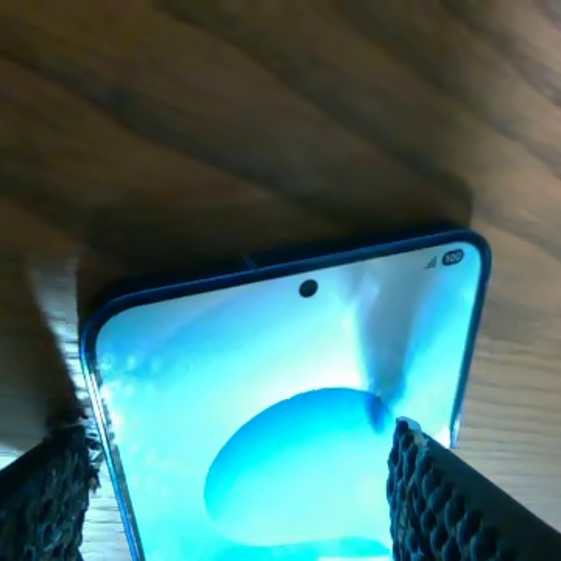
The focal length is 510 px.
<question>how far is the phone off the gripper centerline, left or right?</question>
<answer>Best guess: 0.004 m to the right.</answer>
<question>In the wrist cam, what up/down offset separates the end effector's pointing axis from the phone?</question>
<answer>Around 0.019 m up, I think.</answer>
